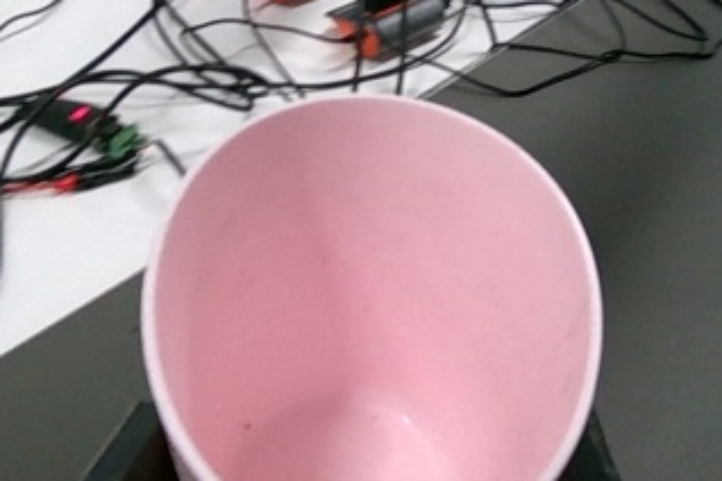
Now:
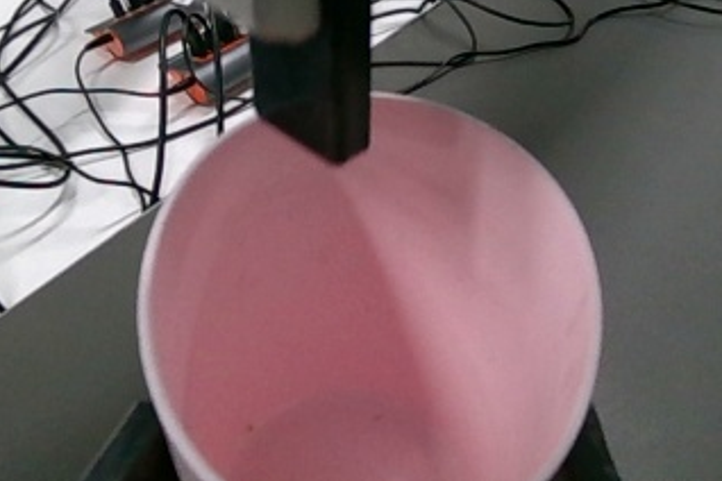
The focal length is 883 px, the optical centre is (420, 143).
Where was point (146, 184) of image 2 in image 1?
hidden
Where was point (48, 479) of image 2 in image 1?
hidden
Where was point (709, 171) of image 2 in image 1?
out of view
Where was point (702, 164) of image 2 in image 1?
out of view
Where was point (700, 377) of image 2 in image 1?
out of view
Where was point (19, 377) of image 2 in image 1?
hidden
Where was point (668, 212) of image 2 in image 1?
out of view
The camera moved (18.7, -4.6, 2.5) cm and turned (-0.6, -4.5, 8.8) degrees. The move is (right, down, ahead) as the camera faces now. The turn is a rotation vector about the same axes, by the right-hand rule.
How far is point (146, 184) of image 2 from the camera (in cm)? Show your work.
Match in image 1: hidden, so can't triangulate
Depth by eye: about 65.9 cm
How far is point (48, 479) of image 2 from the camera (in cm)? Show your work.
Match in image 1: hidden, so can't triangulate
Depth by eye: about 46.2 cm
